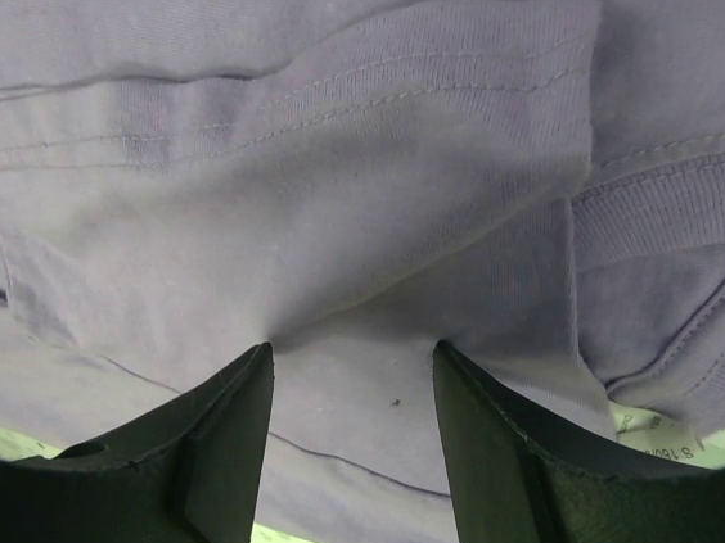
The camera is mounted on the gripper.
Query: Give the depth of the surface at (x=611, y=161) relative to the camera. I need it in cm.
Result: It's 10.3 cm away.
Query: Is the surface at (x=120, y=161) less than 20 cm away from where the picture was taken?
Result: Yep.
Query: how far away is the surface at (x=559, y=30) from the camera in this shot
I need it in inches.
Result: 3.5 in from the camera.
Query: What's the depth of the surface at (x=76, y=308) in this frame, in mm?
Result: It's roughly 194 mm from the lens.
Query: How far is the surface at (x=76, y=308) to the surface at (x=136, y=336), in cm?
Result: Estimated: 2.6 cm.
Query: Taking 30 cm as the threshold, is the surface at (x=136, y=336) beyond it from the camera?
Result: Nope.
